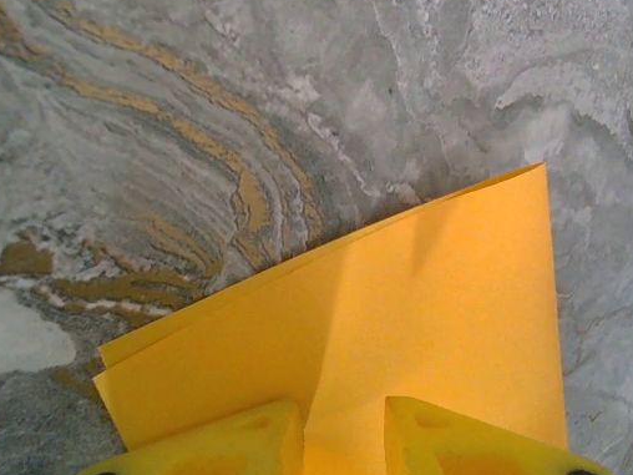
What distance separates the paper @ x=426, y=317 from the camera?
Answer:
10.8cm.
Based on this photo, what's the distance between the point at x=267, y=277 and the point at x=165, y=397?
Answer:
2.4cm.
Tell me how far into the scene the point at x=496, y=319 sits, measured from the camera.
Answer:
12.7cm.
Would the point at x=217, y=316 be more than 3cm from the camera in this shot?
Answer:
Yes.
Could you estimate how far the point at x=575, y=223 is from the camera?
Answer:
15.4cm.
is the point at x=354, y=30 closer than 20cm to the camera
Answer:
Yes.
